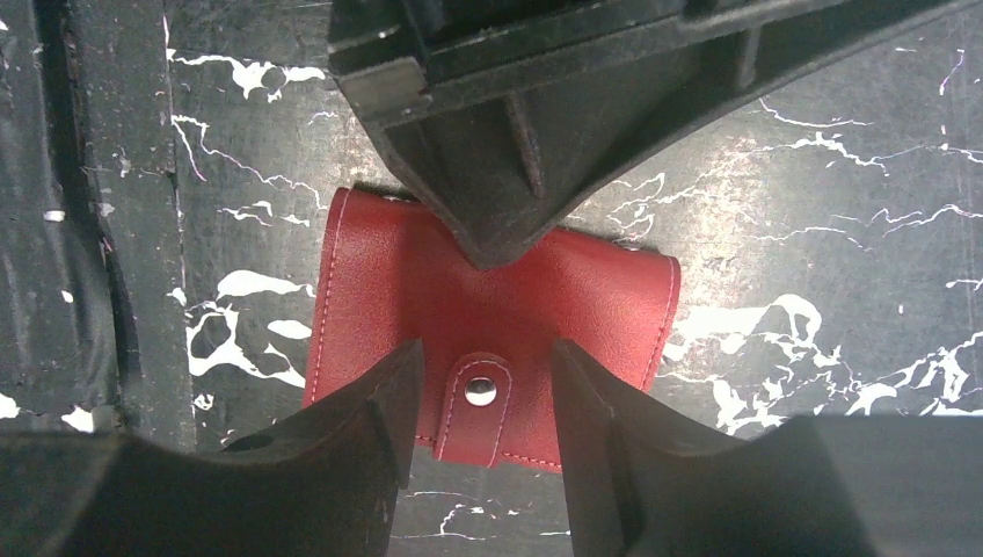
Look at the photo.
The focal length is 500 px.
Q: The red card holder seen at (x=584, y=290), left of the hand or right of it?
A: right
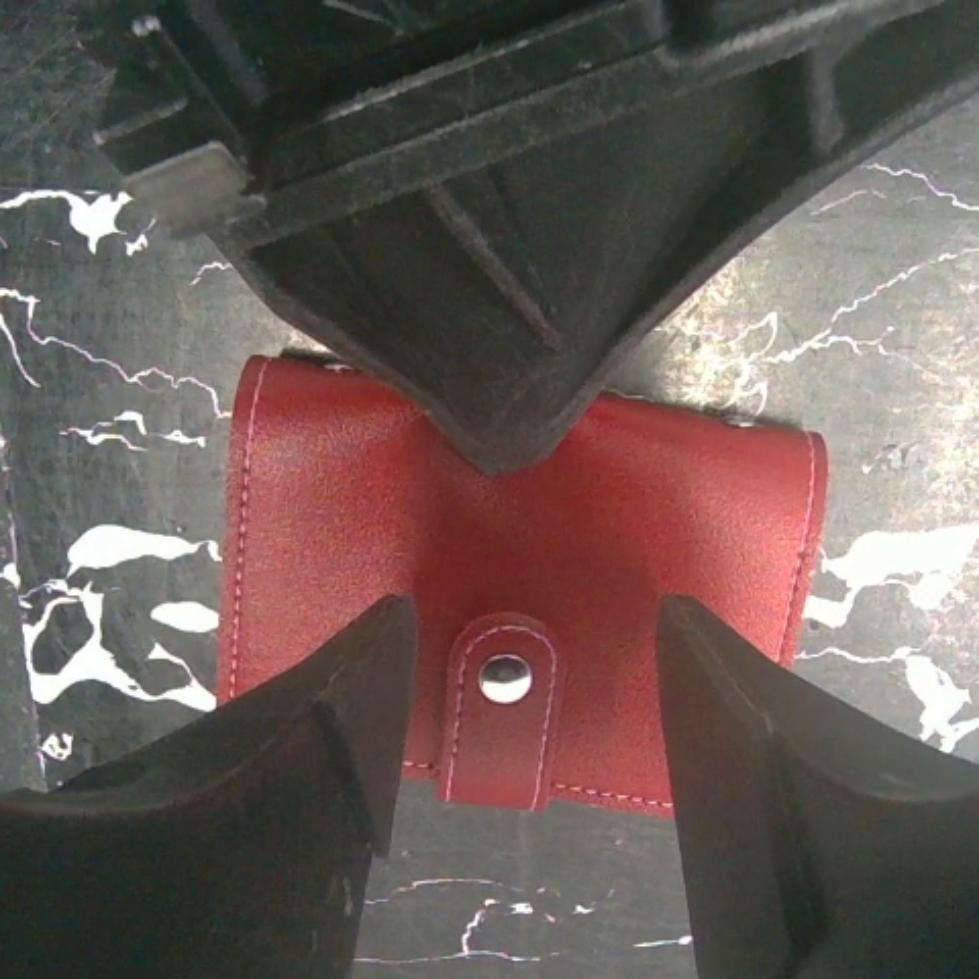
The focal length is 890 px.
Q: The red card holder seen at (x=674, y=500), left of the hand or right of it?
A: right
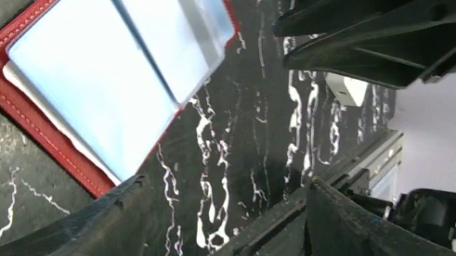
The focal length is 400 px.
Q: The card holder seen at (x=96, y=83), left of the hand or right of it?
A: left
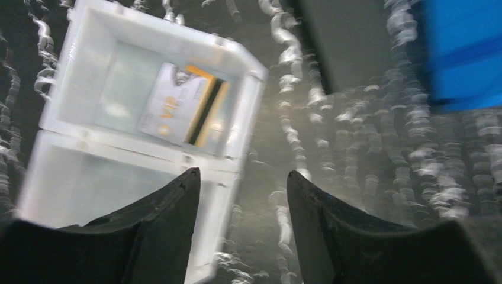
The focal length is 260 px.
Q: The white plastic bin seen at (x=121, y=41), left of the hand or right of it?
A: left
